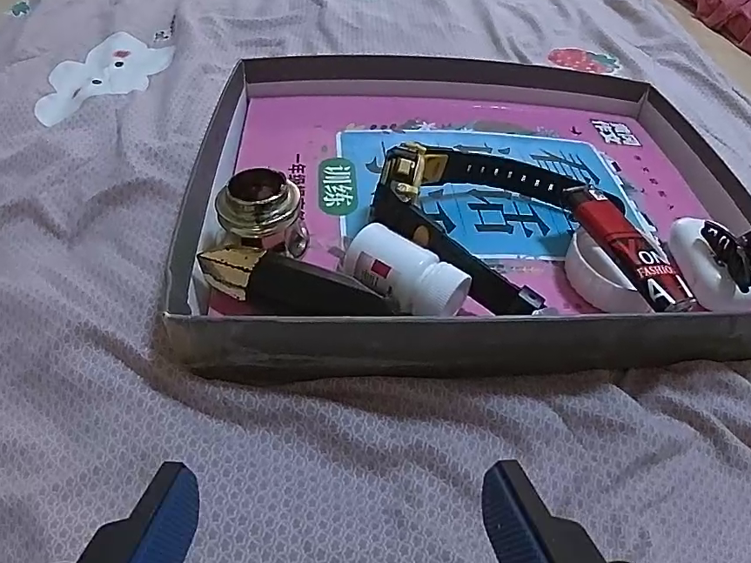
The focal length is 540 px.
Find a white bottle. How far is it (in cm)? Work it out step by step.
Location: (385, 262)
Endpoints: (391, 300), (422, 248)
Span in pixels = sqrt((422 - 391)^2 + (300 - 248)^2) = 61 px
Physical span: about 2.4 cm
Depth = focal length * physical span / span in pixels = 540 * 2.4 / 61 = 21.2 cm
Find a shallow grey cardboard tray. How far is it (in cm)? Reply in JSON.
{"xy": [241, 348], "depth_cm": 18.8}
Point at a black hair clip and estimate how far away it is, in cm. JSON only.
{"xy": [739, 254], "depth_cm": 19.6}
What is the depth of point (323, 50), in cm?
40.1
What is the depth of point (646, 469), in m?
0.185
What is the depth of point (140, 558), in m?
0.081
